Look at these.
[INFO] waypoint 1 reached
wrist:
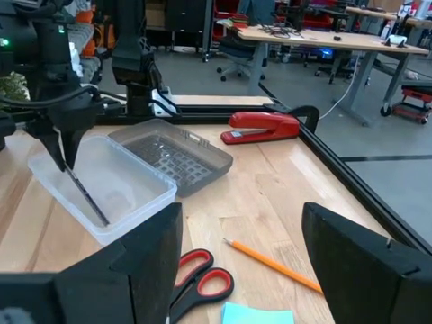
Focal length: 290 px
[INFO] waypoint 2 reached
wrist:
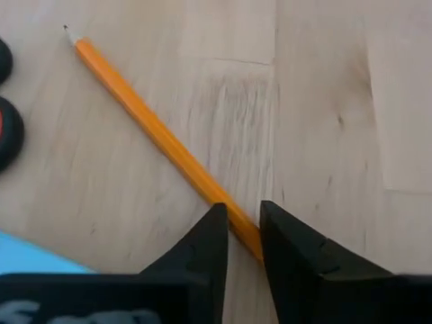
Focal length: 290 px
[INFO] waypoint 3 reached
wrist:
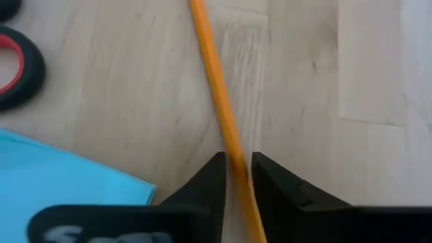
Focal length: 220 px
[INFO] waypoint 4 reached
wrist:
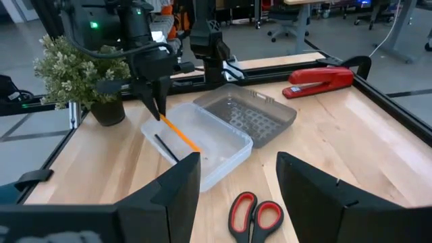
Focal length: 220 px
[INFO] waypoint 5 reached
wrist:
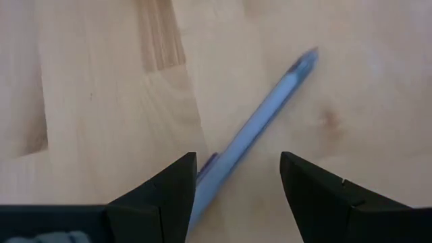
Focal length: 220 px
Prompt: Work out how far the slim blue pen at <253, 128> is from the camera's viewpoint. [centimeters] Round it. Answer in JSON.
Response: {"estimate_cm": 12}

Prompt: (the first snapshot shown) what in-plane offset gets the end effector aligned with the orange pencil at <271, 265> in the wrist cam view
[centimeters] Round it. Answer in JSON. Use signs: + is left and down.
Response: {"left_cm": -6, "down_cm": 19}

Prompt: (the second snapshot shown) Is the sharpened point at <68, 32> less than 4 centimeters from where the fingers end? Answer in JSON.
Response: {"estimate": false}

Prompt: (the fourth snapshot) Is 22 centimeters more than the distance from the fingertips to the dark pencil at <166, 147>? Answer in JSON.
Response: {"estimate": false}

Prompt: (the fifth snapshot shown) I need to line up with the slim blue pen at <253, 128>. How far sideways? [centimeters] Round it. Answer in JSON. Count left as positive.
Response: {"left_cm": -1}

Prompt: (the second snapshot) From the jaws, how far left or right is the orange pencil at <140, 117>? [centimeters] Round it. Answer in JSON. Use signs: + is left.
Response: {"left_cm": 4}

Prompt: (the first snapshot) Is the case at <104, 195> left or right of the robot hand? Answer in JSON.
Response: {"estimate": "left"}

